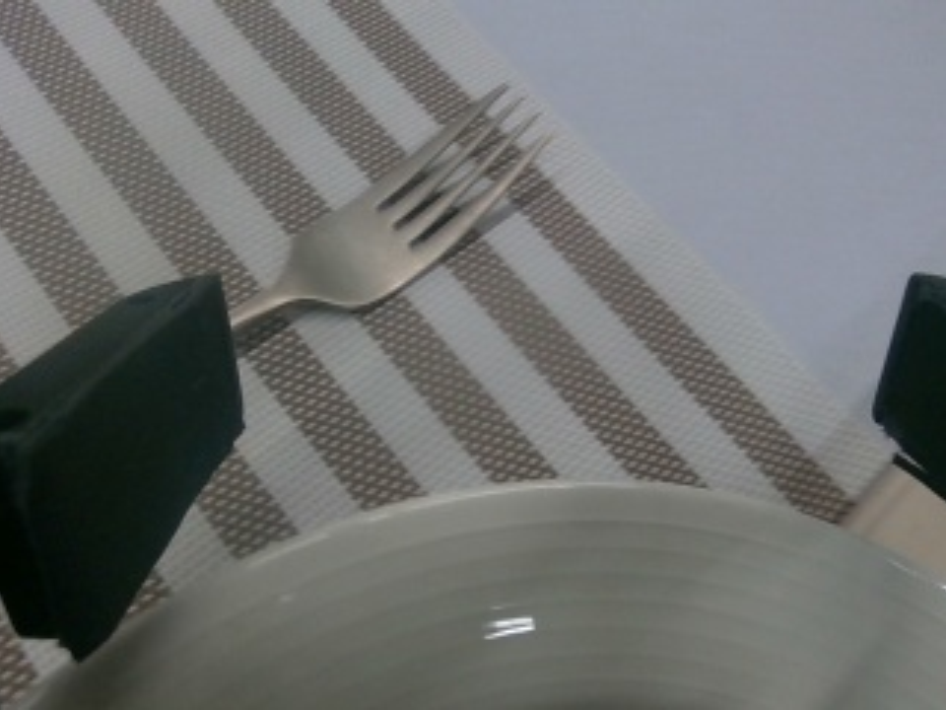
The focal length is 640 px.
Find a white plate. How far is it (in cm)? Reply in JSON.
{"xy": [551, 596], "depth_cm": 9.2}
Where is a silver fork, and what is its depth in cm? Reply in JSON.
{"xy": [385, 238], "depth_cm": 13.9}
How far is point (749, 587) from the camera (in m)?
0.095
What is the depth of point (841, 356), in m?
0.147
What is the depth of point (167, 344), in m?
0.069
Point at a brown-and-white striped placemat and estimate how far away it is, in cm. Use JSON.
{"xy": [128, 137], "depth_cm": 14.0}
